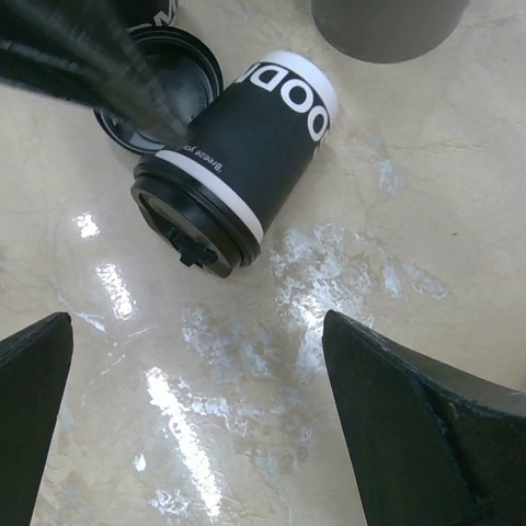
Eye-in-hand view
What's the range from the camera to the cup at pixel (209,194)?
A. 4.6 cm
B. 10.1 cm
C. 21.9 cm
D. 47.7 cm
C
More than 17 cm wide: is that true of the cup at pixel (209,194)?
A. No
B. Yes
A
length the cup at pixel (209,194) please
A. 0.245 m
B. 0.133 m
B
